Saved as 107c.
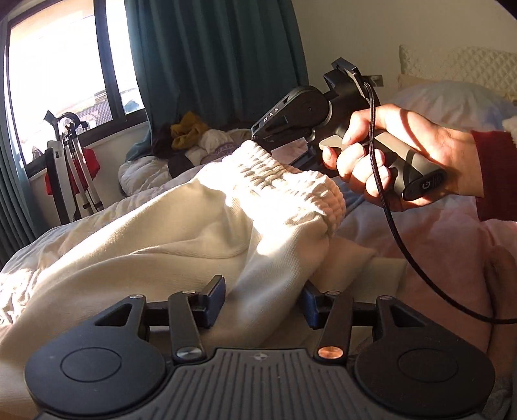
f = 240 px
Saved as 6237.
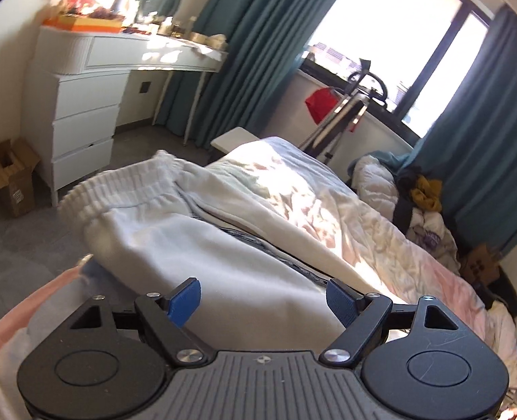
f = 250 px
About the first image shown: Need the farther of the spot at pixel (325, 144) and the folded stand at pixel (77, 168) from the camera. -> folded stand at pixel (77, 168)
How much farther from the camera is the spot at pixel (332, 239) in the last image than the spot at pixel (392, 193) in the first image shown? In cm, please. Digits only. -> 34.4
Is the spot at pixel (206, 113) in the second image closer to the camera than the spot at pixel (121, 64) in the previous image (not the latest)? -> No.
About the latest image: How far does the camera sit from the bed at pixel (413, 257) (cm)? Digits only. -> 65.5
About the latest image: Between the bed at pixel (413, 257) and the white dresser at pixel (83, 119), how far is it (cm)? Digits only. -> 132.2
